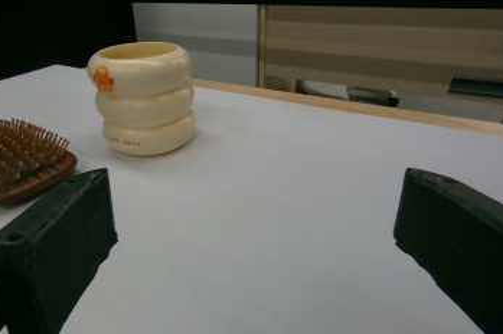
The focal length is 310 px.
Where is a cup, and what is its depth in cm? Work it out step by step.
Location: (141, 98)
Edge pixels: (96, 103), (193, 94)
Size in the image = sqrt((193 - 96)**2 + (103 - 94)**2) = 97 px
True size ~ 9.8 cm
Depth = focal length * true size / size in the image = 310 * 9.8 / 97 = 31.3 cm
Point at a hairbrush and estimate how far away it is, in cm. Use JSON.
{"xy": [7, 157], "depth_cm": 28.2}
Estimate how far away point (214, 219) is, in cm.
24.8
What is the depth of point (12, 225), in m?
0.066
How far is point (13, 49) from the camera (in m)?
1.320
